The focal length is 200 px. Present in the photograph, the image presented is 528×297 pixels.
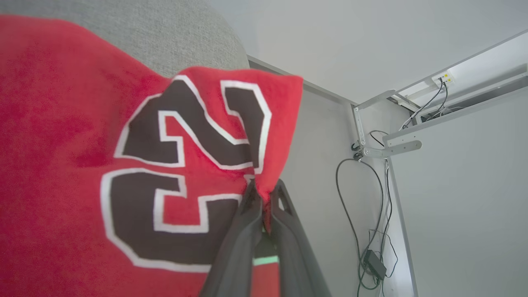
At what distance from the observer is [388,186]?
3.333 ft

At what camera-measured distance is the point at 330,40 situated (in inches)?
24.25

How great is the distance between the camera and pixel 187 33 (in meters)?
0.236

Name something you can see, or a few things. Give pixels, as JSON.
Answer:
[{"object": "shirt", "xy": [123, 164]}]

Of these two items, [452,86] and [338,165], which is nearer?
[338,165]

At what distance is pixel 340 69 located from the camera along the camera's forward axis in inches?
29.16

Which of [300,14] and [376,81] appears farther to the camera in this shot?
[376,81]

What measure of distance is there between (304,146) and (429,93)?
1.079m

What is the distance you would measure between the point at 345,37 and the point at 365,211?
2.262ft

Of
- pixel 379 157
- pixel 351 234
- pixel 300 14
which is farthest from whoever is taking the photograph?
pixel 379 157

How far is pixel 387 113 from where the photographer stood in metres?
1.233

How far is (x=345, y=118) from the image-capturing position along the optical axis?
0.990 metres

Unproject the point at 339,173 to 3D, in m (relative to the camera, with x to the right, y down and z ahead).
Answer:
(0.317, 0.101, 0.856)

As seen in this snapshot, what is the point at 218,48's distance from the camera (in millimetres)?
258

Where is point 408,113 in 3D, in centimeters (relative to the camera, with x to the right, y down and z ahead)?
(102.5, -25.6, 142.7)

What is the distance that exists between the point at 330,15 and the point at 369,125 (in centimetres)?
68.7

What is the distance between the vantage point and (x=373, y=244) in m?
0.842

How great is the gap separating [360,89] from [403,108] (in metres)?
0.757
